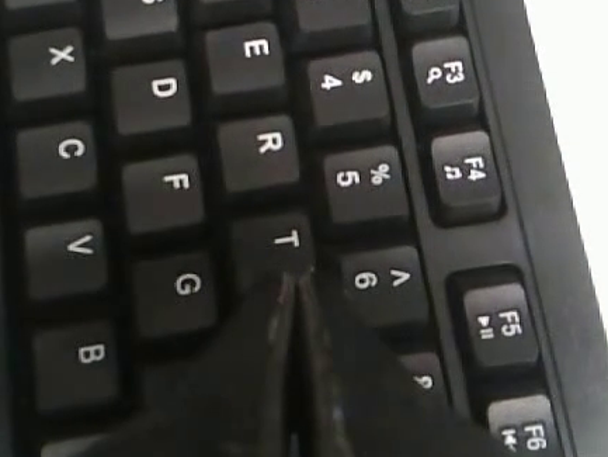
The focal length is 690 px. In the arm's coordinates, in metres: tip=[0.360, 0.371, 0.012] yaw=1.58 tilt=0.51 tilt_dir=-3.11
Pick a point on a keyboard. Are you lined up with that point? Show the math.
Keyboard: at (145, 83)
Going straight down, the gripper lands at: (294, 354)
Offset right in the picture ≈ -0.031 m
Offset up in the picture ≈ 0.051 m
Picture right, in the arm's axes = (cos(yaw), sin(yaw)) = (cos(1.58), sin(1.58)) = (-0.009, 1.000)
Picture up, in the arm's axes = (-sin(yaw), cos(yaw)) = (-1.000, -0.009)
Move = offset right · picture right + offset up · picture up = -0.031 · (-0.009, 1.000) + 0.051 · (-1.000, -0.009) = (-0.051, -0.031) m
Target = tip + move = (0.360, 0.371) + (-0.051, -0.031) = (0.309, 0.340) m
Length of the move = √((-0.051)² + (-0.031)²) = 0.060 m
Lined up (within 0.02 m)? 0.060 ≥ 0.02, so no
